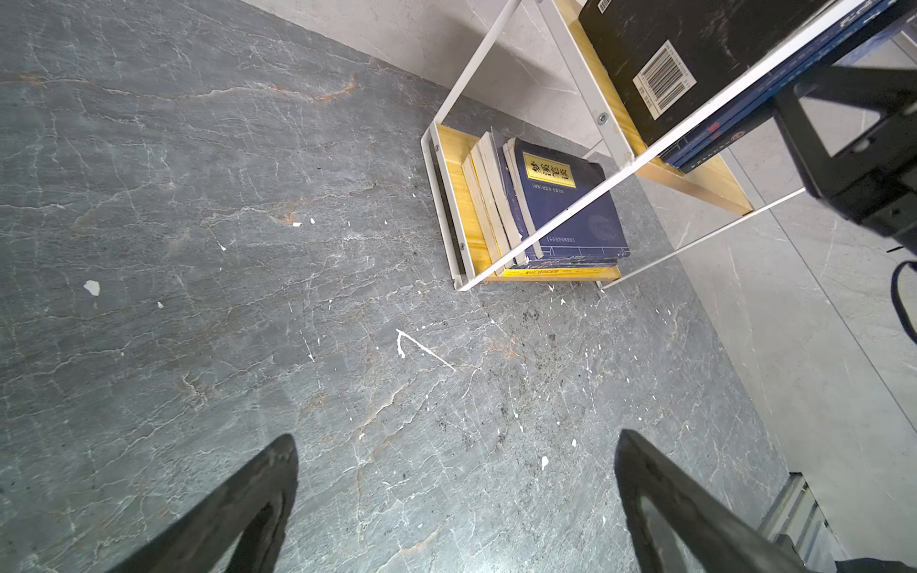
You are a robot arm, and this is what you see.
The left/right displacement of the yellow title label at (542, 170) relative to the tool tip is 0.097 metres right.
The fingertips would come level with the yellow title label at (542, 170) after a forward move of 0.312 metres.
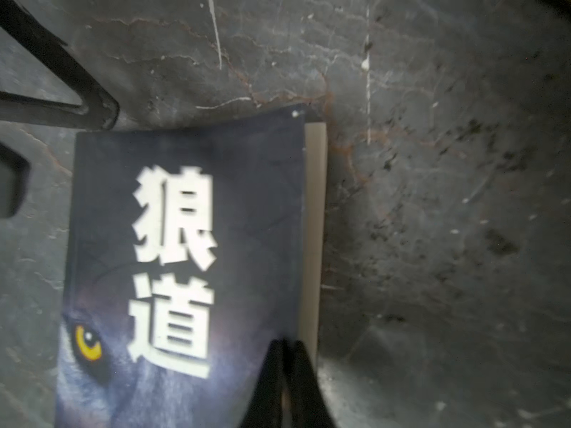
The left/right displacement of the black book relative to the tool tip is 0.044 metres left.
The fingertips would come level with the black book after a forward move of 0.037 metres.
